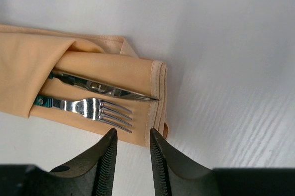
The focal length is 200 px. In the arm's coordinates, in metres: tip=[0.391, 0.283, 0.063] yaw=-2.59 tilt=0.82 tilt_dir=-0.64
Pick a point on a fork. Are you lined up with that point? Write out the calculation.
Fork: at (91, 108)
Where the gripper would land, going straight down: (143, 126)
Error right in the picture: about -0.057 m
Error up in the picture: about 0.013 m
Picture right, in the arm's axes = (cos(yaw), sin(yaw)) = (cos(-2.59), sin(-2.59)) = (-0.852, -0.524)
Picture up, in the arm's axes = (-sin(yaw), cos(yaw)) = (0.524, -0.852)
Move = error right * picture right + error up * picture up = -0.057 * (-0.852, -0.524) + 0.013 * (0.524, -0.852) = (0.055, 0.019) m
Target = tip + move = (0.391, 0.283) + (0.055, 0.019) = (0.446, 0.302) m
Length of the move = sqrt(0.055^2 + 0.019^2) = 0.058 m
Lined up (within 0.02 m)? 0.058 >= 0.02, so no
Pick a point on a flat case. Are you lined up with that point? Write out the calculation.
Flat case: at (111, 70)
Where the gripper would land, going straight down: (143, 126)
Error right in the picture: about -0.032 m
Error up in the picture: about 0.049 m
Picture right, in the arm's axes = (cos(yaw), sin(yaw)) = (cos(-2.59), sin(-2.59)) = (-0.852, -0.524)
Picture up, in the arm's axes = (-sin(yaw), cos(yaw)) = (0.524, -0.852)
Move = error right * picture right + error up * picture up = -0.032 * (-0.852, -0.524) + 0.049 * (0.524, -0.852) = (0.053, -0.025) m
Target = tip + move = (0.391, 0.283) + (0.053, -0.025) = (0.444, 0.258) m
Length of the move = sqrt(0.053^2 + (-0.025)^2) = 0.059 m
Lined up (within 0.02 m)? 0.059 >= 0.02, so no
